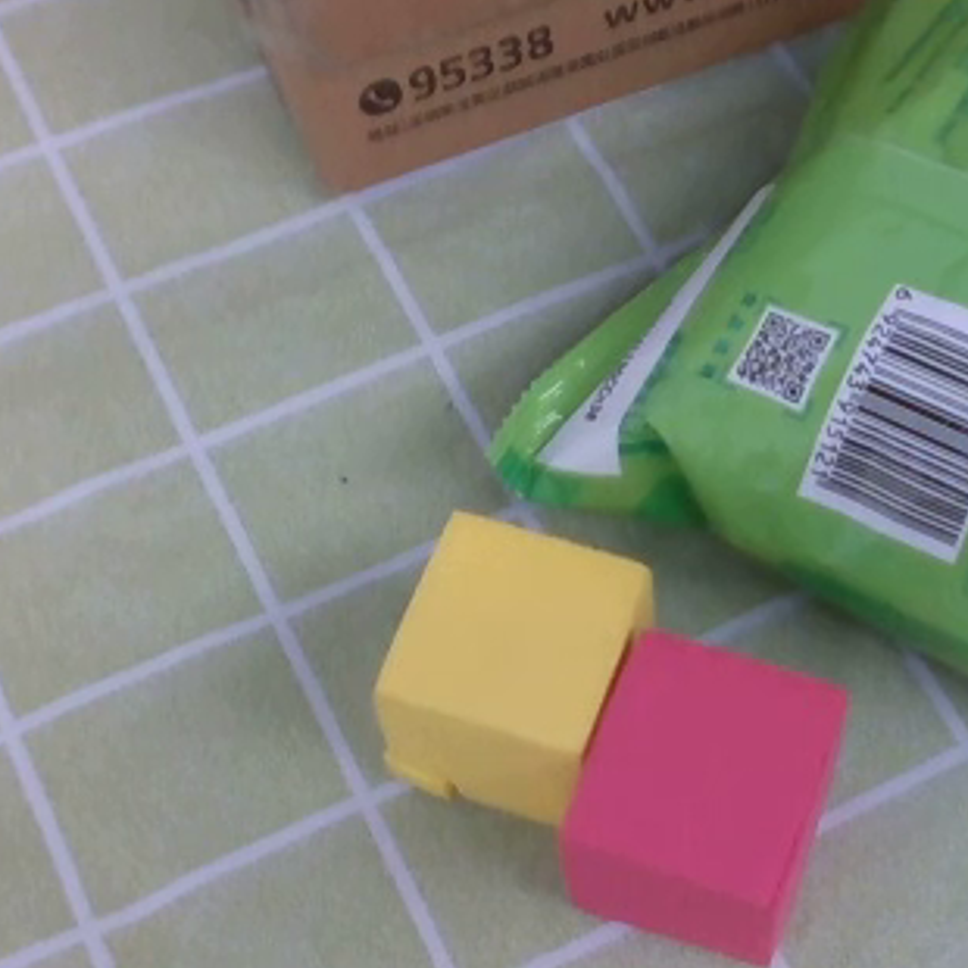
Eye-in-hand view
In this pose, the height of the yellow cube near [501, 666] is 3.7 centimeters.
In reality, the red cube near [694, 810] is 3.7 centimeters wide.
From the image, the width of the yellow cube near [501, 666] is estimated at 3.5 centimeters.
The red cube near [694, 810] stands 3.9 centimeters high.
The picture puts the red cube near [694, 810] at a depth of 29.3 centimeters.
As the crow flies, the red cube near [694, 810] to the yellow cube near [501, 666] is 4.0 centimeters.
